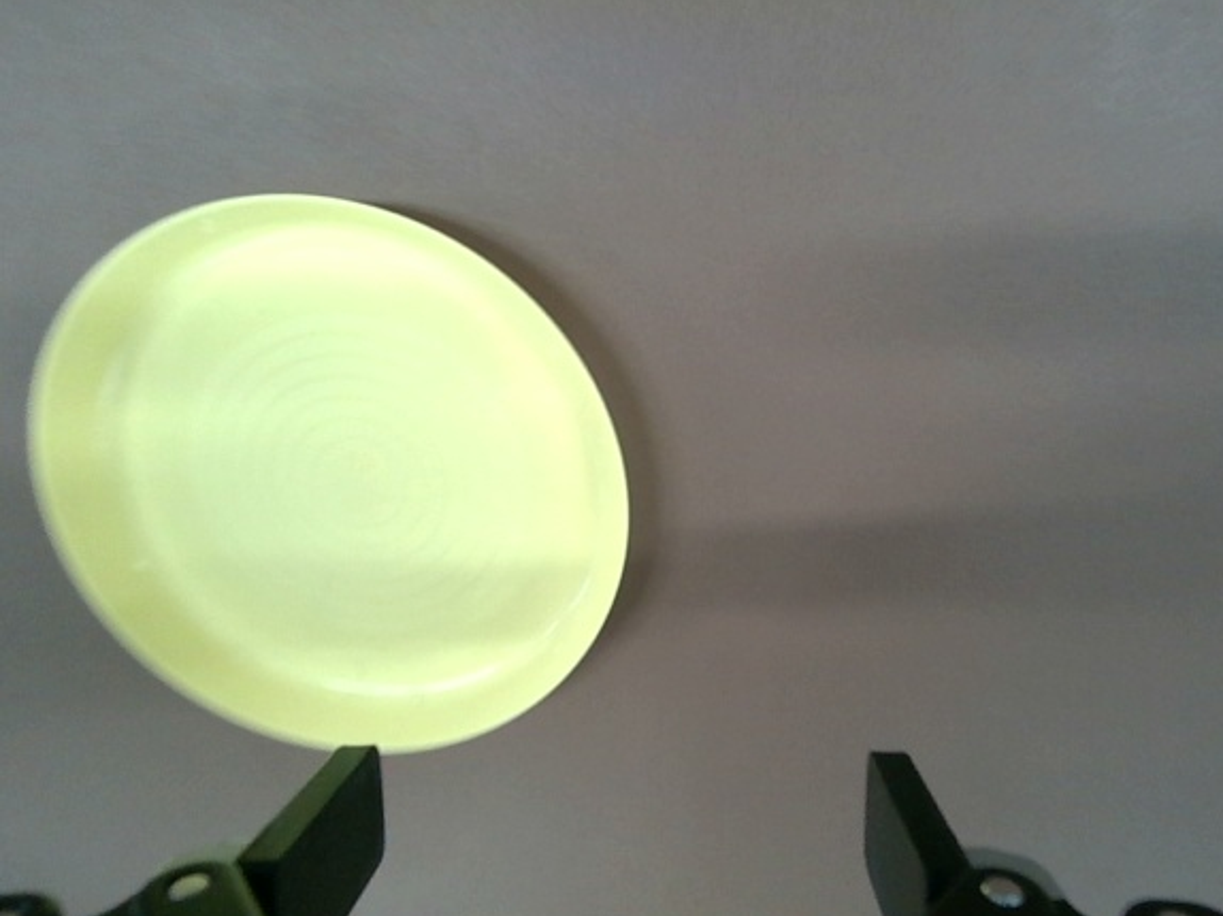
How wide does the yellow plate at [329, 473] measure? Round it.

Around 0.19 m across.

